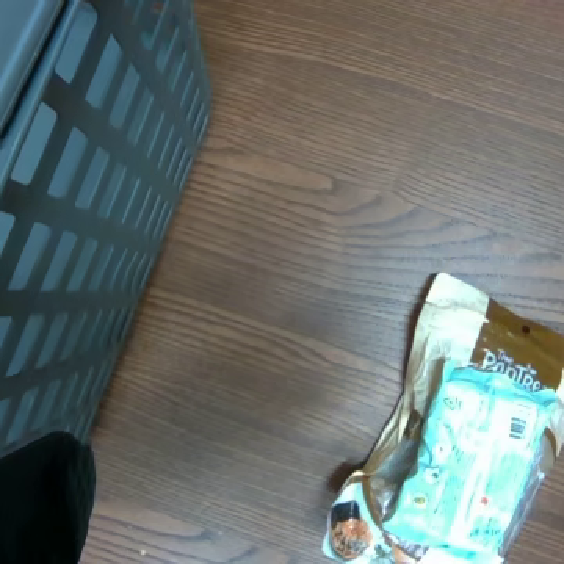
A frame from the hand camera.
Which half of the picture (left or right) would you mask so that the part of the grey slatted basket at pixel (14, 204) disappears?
Left

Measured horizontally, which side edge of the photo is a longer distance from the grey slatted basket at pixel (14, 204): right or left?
Right

